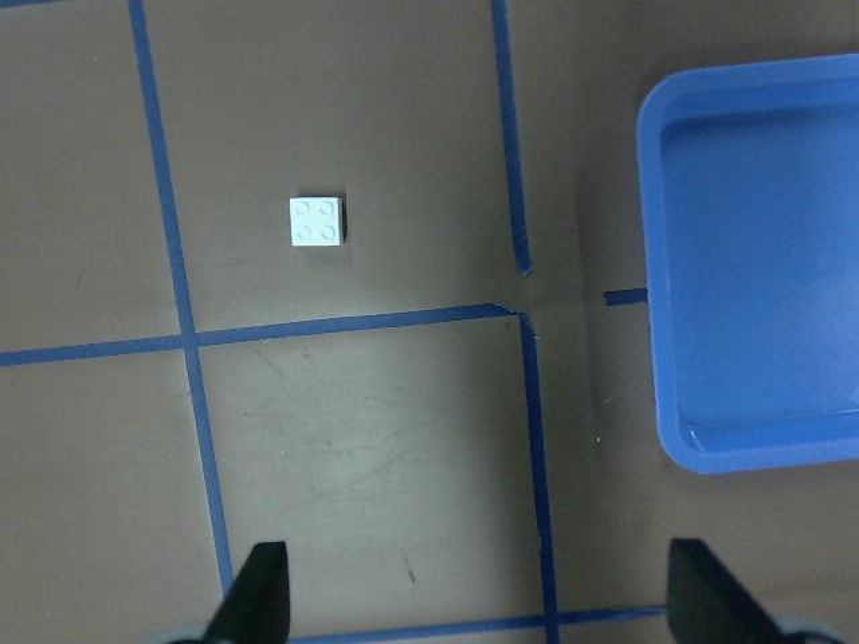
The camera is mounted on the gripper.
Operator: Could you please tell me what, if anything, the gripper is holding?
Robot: Nothing
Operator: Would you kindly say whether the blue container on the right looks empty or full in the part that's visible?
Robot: It looks empty
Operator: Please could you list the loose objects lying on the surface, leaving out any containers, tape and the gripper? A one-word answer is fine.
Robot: Block
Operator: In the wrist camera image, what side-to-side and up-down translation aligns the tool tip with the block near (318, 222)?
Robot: left: 9.8 cm; up: 10.1 cm
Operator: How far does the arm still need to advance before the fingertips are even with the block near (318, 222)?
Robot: 31.5 cm
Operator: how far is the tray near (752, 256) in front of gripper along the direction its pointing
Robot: 30.4 cm
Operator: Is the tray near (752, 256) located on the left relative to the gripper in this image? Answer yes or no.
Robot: no
